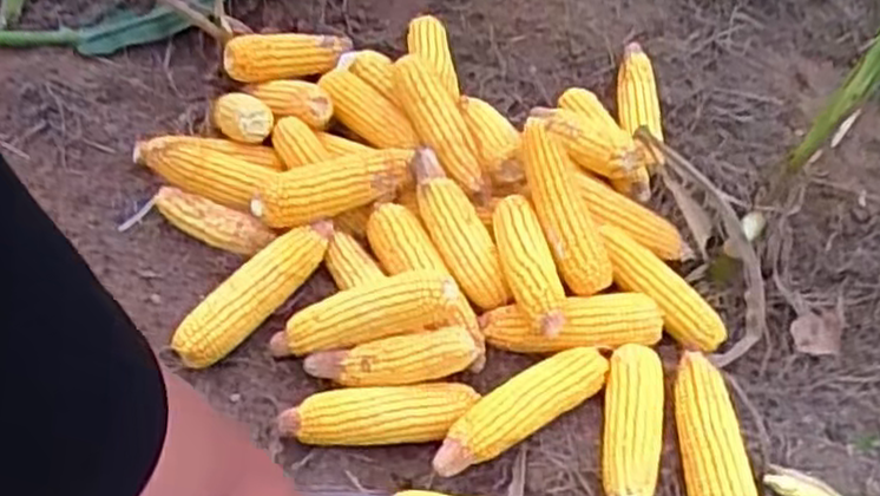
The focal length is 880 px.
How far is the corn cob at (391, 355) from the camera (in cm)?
91.2
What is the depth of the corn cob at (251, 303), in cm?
95.2
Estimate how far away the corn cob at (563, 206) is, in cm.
100.3
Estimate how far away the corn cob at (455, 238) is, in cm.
100.7
